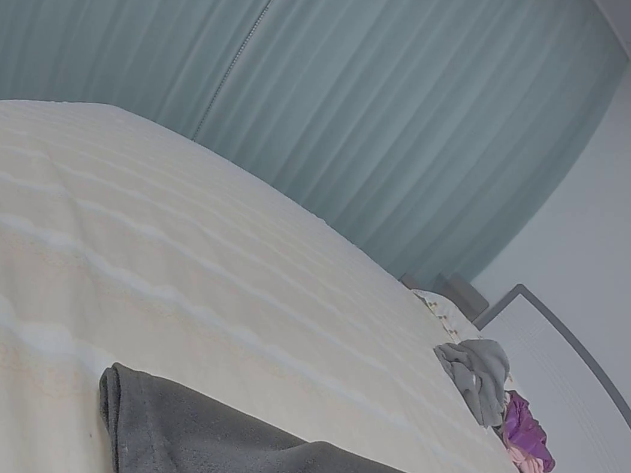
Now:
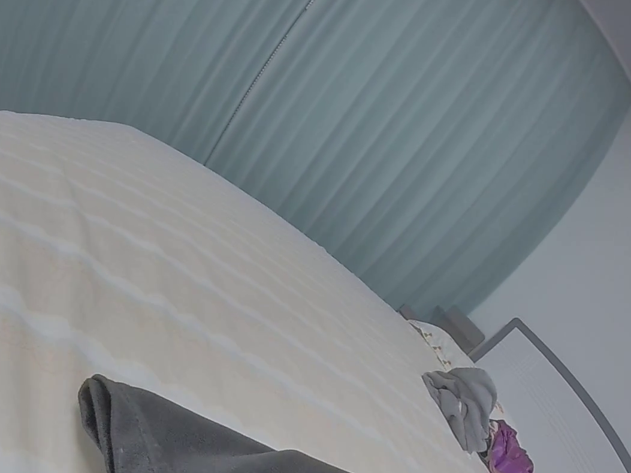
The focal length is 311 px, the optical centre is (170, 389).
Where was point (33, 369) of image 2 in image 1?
[32, 396]
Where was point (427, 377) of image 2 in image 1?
[439, 350]
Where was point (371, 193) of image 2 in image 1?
[367, 162]
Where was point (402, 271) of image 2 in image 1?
[403, 240]
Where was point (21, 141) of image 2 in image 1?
[0, 128]
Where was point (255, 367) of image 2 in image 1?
[280, 361]
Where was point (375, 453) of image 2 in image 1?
[405, 443]
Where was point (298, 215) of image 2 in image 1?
[294, 187]
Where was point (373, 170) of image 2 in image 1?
[368, 138]
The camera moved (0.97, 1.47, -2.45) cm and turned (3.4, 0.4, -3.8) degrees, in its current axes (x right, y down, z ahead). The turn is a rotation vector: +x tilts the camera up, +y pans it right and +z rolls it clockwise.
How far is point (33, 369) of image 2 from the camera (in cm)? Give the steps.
Same point in image 1: (32, 396)
Lens distortion: too large to triangulate
Estimated depth ≈ 13.5 cm
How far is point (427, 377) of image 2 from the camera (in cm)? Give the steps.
Same point in image 1: (439, 350)
Lens distortion: too large to triangulate
Estimated depth ≈ 57.4 cm
